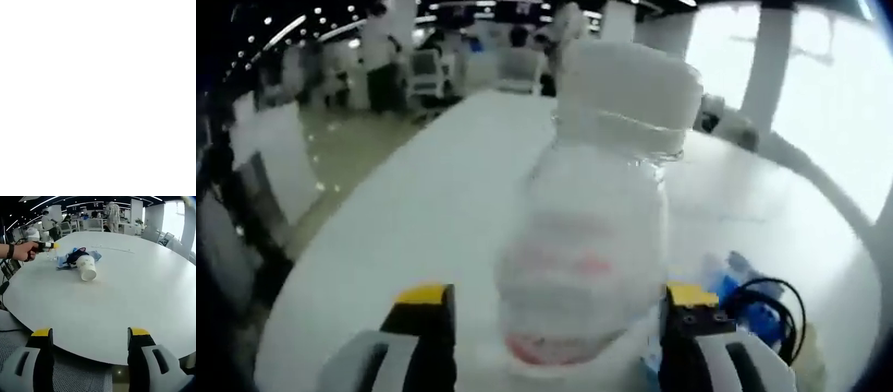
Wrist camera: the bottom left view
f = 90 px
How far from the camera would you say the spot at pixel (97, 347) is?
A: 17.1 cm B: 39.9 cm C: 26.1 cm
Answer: A
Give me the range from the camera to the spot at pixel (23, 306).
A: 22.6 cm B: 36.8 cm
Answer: A
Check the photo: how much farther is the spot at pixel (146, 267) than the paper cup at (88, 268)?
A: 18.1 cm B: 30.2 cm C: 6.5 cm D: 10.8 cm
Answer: D
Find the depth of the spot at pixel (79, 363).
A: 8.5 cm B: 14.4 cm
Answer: B
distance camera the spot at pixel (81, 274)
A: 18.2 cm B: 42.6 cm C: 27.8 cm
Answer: C
